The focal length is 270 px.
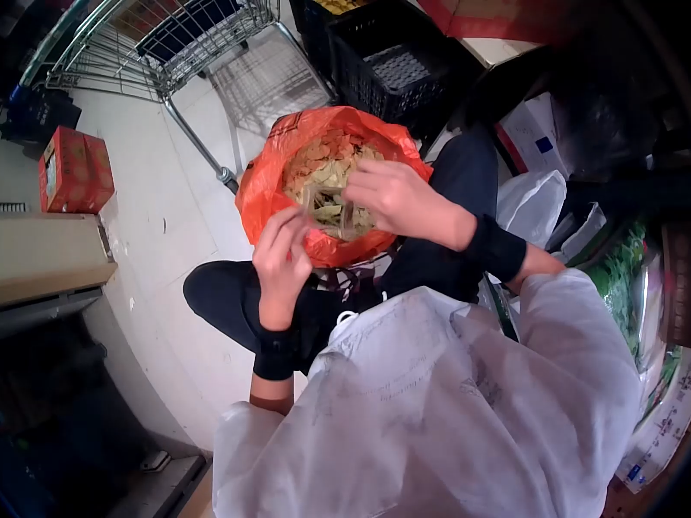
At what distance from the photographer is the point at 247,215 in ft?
1.840

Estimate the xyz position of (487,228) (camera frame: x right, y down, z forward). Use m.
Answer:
(0.196, -0.042, 0.326)

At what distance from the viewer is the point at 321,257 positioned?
66.1 centimetres

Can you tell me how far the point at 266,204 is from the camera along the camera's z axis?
1.817ft

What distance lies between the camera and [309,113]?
500mm

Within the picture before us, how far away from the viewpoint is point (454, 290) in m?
0.508

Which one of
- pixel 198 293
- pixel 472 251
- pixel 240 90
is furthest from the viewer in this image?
pixel 240 90

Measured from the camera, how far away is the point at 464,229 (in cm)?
31.4

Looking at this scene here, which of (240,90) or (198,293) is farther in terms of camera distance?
(240,90)

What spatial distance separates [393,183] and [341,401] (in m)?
0.266

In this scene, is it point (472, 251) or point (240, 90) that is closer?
point (472, 251)

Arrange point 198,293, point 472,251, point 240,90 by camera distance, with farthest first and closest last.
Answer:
point 240,90
point 198,293
point 472,251

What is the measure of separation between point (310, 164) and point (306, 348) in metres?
0.469

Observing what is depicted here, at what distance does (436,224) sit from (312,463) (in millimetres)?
304

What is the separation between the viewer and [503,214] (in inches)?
22.84

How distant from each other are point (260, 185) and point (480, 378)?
1.799 ft

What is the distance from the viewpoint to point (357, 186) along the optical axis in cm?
30.1

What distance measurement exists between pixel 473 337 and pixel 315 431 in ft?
0.757

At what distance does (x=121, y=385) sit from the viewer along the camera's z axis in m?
1.161

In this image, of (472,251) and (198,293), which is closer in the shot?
(472,251)

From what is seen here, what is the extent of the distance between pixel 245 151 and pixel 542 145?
1.200 meters

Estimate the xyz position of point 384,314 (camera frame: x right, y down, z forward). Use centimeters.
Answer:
(6.3, 8.8, 41.7)

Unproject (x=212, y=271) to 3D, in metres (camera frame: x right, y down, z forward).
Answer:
(-0.284, 0.027, 0.517)
